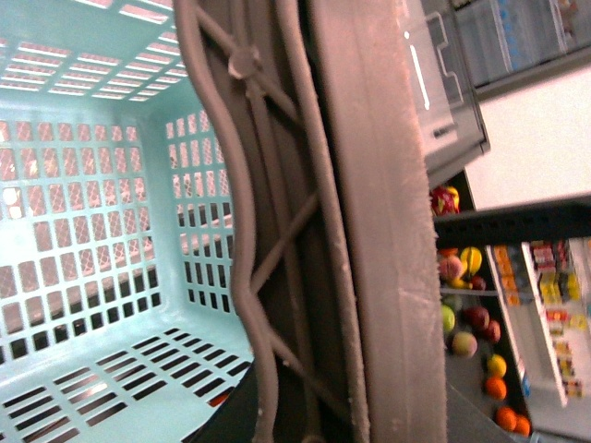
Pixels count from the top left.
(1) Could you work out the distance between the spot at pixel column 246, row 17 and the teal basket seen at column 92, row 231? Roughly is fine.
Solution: 288 millimeters
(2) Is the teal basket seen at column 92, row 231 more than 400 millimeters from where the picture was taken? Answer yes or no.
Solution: no
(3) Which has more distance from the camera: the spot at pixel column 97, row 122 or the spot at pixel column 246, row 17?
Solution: the spot at pixel column 97, row 122
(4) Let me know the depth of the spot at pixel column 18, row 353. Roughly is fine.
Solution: 270 millimeters
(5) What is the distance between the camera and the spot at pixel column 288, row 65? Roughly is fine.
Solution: 68 millimeters
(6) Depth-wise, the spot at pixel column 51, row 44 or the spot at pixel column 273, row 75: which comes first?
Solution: the spot at pixel column 273, row 75
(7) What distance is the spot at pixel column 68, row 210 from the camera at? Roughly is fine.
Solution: 294 millimeters
